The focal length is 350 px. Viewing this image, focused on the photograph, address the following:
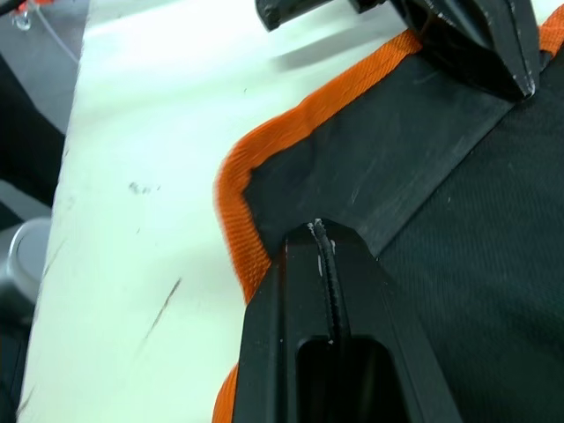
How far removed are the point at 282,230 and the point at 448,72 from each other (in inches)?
3.47

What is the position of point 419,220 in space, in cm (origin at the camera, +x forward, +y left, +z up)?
(9.9, -4.1, -0.3)

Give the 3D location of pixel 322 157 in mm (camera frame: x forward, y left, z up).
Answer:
(115, -15, 17)

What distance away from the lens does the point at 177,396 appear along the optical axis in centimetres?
9.0

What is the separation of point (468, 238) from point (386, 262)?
2.4 cm

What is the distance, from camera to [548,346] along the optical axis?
0.08m

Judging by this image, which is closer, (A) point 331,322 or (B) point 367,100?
(A) point 331,322

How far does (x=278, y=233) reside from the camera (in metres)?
0.10

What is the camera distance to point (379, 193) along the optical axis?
0.11 metres

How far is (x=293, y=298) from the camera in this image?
6.3 centimetres

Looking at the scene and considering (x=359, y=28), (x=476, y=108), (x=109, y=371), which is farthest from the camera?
(x=359, y=28)

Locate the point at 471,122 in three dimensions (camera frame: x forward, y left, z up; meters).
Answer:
(0.117, -0.066, 0.030)

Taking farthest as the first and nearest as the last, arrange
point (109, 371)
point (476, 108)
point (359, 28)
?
point (359, 28) → point (476, 108) → point (109, 371)

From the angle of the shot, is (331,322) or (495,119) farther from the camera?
(495,119)

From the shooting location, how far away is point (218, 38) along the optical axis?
0.19 meters

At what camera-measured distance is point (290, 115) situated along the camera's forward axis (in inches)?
4.63

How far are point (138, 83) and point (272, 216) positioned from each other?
0.394 feet

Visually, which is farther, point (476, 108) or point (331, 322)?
point (476, 108)

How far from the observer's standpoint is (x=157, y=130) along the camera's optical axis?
0.15 m

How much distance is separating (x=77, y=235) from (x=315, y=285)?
103mm

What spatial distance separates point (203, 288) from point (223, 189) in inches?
1.30

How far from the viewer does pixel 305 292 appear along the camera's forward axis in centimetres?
6.4

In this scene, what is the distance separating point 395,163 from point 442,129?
2.3 cm
